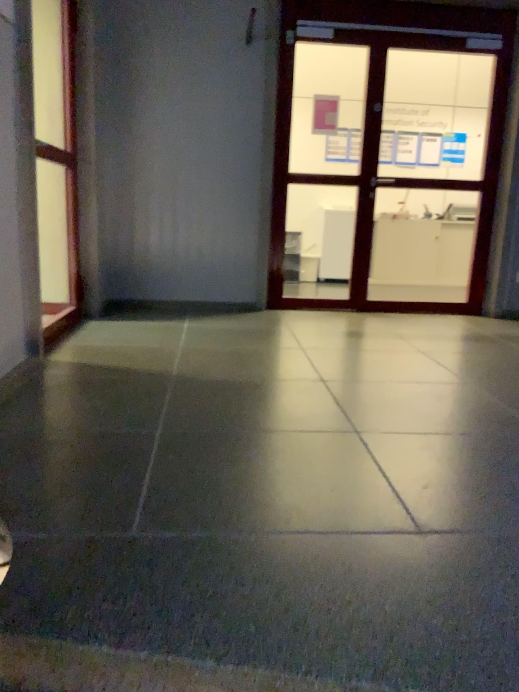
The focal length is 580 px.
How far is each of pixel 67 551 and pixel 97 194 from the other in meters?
3.49

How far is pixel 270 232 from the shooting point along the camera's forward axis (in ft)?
15.0

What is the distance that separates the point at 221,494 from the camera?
5.31 ft

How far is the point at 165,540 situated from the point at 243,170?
3599 mm

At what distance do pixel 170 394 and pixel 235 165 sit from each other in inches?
102

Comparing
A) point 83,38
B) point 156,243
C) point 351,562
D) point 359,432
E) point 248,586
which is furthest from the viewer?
point 156,243

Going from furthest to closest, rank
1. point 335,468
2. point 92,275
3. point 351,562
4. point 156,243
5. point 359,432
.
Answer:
point 156,243, point 92,275, point 359,432, point 335,468, point 351,562

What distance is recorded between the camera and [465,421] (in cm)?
227

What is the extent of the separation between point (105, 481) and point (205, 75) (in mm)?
3581

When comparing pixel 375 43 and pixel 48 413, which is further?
pixel 375 43

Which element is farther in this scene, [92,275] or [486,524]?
[92,275]

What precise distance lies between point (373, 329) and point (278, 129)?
1.68 metres

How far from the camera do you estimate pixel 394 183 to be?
4.71m

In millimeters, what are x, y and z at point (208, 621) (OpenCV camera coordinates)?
(-96, 543, 1109)

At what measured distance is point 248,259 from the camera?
4645mm

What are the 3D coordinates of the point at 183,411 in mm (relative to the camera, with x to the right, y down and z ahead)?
(-293, 284, 2270)

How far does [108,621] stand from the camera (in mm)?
1100

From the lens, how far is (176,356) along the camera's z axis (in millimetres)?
3121

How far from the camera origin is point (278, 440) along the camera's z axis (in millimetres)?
2025

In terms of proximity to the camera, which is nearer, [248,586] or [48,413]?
[248,586]

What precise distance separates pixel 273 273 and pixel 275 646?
378 centimetres

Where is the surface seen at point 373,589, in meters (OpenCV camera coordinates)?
(0.24, 0.53, 1.23)

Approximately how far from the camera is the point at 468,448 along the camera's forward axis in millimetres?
1998
